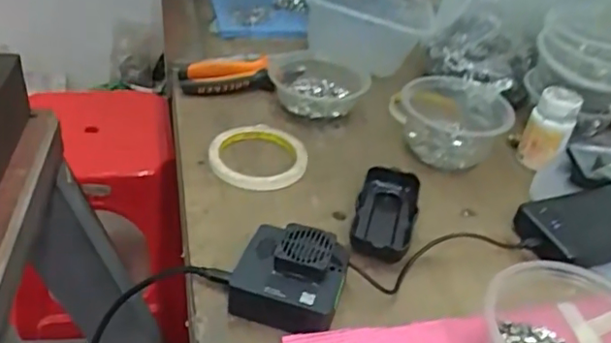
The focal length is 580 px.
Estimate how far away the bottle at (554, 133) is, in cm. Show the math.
Edge pixels: (566, 88), (530, 169)
Real size ≈ 9.3 cm
Apparent size = √((566 - 530)² + (169 - 88)²) = 89 px
Distance = focal length × real size / apparent size = 580 × 9.3 / 89 = 60.6 cm
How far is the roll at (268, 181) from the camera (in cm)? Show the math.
Edge pixels: (208, 157), (307, 157)
Real size ≈ 10.0 cm
Apparent size = 307 - 208 = 99 px
Distance = focal length × real size / apparent size = 580 × 10.0 / 99 = 58.6 cm
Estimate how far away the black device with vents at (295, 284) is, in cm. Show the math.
Edge pixels: (230, 278), (345, 278)
Real size ≈ 8.7 cm
Apparent size = 345 - 230 = 115 px
Distance = focal length × real size / apparent size = 580 × 8.7 / 115 = 43.9 cm
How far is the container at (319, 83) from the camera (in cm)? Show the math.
Edge pixels: (268, 57), (369, 87)
Real size ≈ 12.7 cm
Apparent size = √((369 - 268)² + (87 - 57)²) = 105 px
Distance = focal length × real size / apparent size = 580 × 12.7 / 105 = 70.2 cm
